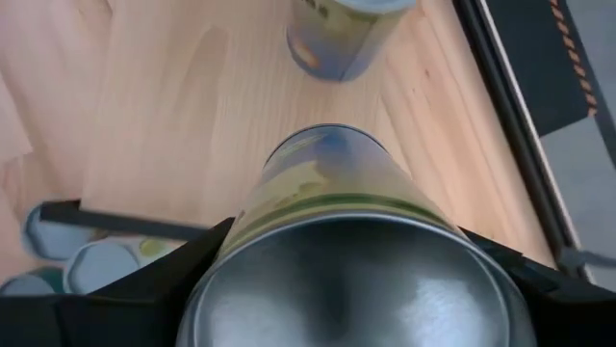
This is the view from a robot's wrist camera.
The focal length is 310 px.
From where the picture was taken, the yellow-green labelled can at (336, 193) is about 7 centimeters away.
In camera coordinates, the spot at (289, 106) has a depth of 23 centimeters.
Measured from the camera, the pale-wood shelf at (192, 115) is 22 centimeters away.
